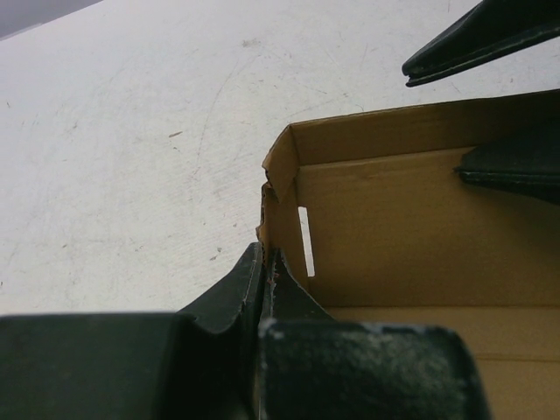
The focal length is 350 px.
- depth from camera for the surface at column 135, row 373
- Roughly 3.0 centimeters.
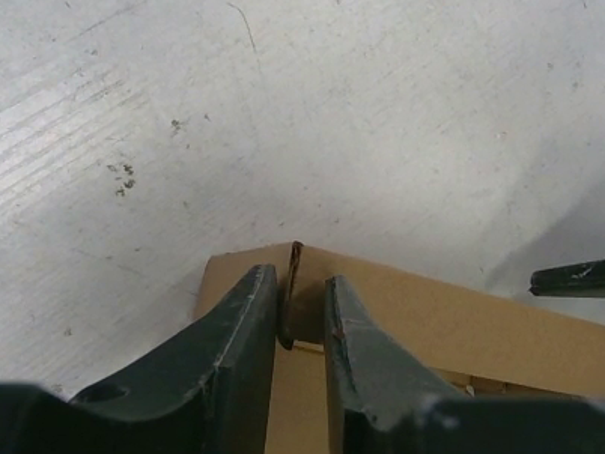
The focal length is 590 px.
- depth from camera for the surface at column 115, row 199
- Roughly 20.8 centimeters.
